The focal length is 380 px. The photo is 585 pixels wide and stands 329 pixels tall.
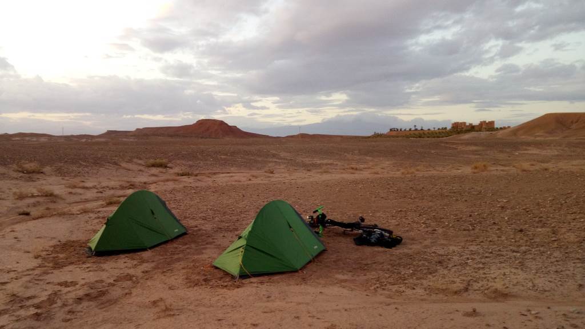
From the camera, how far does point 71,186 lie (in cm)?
1805

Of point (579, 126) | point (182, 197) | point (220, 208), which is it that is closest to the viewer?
point (220, 208)

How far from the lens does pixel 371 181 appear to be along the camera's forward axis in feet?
61.9

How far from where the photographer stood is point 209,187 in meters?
18.7

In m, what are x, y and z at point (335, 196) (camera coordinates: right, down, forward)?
(1.74, 1.29, 15.55)

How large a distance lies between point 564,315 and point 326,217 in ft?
22.5

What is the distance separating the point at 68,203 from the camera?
50.8 ft

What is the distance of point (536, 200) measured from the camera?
12.4m

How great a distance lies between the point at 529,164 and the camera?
27656 mm

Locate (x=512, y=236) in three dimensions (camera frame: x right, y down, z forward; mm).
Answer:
(5104, 1679, 8852)

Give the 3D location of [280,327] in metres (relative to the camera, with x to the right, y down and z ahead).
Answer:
(-0.15, 2.13, 4.98)

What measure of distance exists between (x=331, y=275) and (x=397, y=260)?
1508mm

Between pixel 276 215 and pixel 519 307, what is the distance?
4377mm

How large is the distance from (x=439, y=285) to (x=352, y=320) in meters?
2.00

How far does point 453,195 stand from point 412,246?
21.6 feet

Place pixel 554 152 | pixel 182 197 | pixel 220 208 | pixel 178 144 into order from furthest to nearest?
pixel 178 144 > pixel 554 152 > pixel 182 197 > pixel 220 208

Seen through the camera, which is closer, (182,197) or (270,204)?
(270,204)

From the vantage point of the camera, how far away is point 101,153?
28.8m

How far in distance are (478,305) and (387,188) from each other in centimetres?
1148

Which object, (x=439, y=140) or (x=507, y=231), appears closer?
(x=507, y=231)

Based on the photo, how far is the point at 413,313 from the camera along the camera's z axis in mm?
5156

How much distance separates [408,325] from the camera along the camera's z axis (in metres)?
4.81

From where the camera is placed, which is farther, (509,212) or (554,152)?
(554,152)
